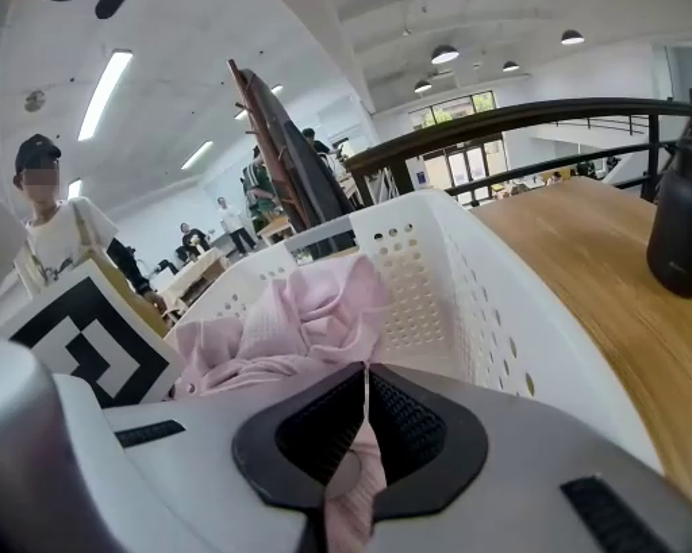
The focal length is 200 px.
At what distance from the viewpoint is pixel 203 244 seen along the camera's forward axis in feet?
10.273

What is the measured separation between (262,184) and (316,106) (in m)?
3.460

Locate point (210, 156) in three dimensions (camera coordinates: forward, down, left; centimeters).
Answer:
(424.5, -298.3, 356.2)

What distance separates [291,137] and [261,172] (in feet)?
5.142

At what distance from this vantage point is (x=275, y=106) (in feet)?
2.586

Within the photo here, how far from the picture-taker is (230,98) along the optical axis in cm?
324.3

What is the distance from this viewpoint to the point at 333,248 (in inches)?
44.11

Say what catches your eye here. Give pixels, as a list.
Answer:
- pink garment [285,322]

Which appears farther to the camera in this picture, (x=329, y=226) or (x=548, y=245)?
(x=548, y=245)

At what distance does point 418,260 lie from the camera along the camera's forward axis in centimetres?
19.5

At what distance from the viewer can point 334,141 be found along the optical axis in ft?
16.004

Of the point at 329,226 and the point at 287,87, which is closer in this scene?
the point at 329,226

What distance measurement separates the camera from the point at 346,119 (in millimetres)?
4442

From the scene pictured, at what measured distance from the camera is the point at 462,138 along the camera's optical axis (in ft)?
1.687

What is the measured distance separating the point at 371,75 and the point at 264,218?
530.3 cm

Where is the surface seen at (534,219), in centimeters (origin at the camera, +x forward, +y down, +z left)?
(36.1, -13.2, -45.6)

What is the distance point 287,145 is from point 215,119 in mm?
4955

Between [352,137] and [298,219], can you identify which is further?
[352,137]
